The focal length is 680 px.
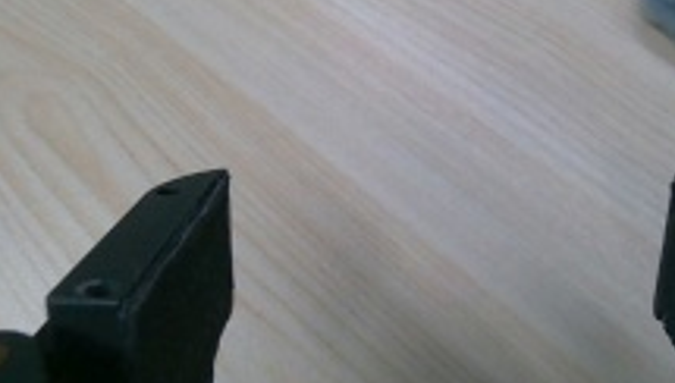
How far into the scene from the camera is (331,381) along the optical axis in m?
0.131

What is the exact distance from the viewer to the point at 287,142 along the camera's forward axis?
0.153m

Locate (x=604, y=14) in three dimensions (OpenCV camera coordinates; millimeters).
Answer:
(60, -40, 147)

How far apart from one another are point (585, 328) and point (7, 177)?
13.4 cm

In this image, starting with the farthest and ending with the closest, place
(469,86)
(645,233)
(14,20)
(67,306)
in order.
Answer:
(14,20) → (469,86) → (645,233) → (67,306)

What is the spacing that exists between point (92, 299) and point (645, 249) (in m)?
0.101

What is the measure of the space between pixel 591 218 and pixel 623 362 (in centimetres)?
2.8

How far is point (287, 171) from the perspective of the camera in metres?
0.151

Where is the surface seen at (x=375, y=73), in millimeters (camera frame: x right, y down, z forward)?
(9, -27, 155)

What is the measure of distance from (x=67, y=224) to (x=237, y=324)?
0.049m

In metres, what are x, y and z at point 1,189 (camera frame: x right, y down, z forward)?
(-0.079, -0.001, 0.166)

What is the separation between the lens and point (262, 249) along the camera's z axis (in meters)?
0.145

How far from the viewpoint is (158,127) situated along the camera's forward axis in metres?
0.163

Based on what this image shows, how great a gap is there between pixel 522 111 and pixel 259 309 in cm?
6.8

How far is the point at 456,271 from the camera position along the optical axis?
13.3 centimetres

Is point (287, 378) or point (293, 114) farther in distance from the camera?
point (293, 114)

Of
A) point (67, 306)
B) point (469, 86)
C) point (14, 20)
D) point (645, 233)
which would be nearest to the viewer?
point (67, 306)

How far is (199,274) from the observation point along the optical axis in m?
0.081

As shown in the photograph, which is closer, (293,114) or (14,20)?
(293,114)

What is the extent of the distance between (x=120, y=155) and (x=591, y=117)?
0.106 metres

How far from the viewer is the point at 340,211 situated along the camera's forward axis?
5.66 inches

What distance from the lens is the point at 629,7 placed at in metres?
0.146

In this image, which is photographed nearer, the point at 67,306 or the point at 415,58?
the point at 67,306
